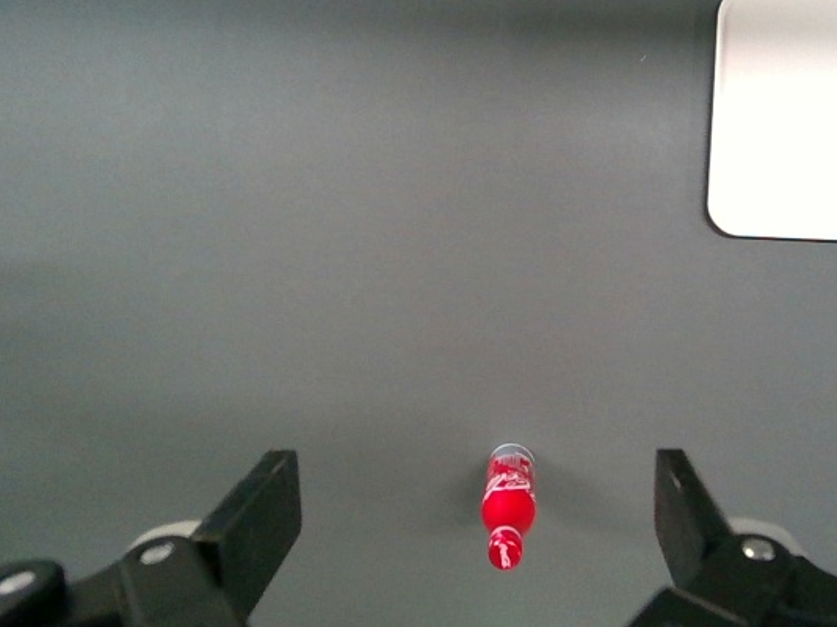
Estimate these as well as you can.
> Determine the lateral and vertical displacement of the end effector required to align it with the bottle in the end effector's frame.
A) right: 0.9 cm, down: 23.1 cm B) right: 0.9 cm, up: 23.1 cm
A)
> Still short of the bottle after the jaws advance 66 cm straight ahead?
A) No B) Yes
A)
